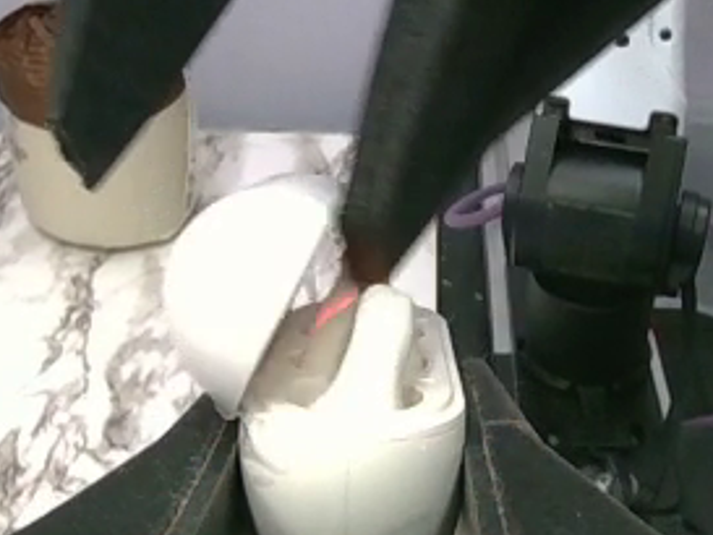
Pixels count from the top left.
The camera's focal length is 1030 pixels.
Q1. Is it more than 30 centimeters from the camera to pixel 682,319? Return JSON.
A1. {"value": true}

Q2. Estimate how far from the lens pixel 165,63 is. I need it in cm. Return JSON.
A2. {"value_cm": 15.9}

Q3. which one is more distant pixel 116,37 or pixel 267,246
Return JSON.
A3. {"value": "pixel 116,37"}

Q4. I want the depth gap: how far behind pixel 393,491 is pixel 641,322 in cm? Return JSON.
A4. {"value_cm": 38.6}

